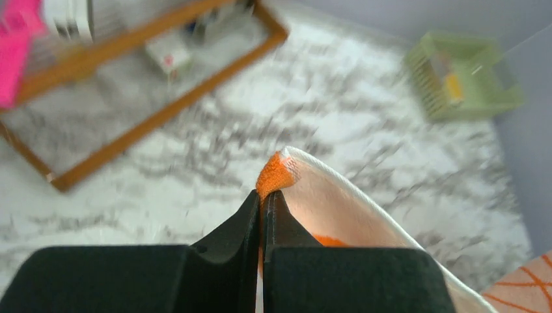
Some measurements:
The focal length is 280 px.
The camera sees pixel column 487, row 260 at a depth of 62.9 centimetres.
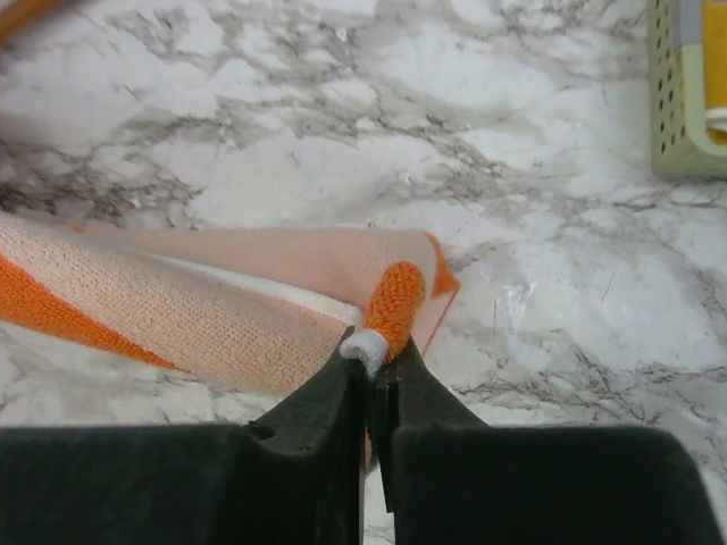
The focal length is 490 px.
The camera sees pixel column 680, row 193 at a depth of 33.5 centimetres.
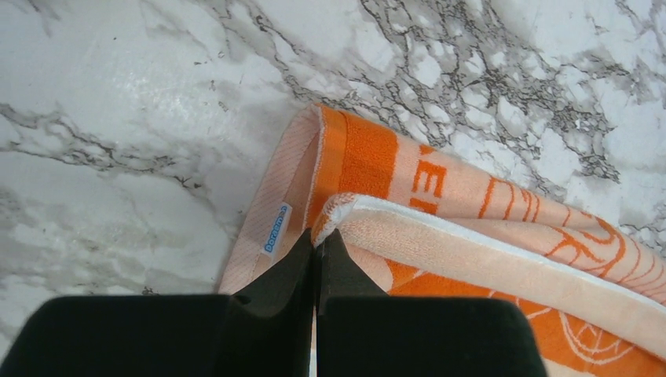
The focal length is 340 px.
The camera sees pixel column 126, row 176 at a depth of 18.0 centimetres.
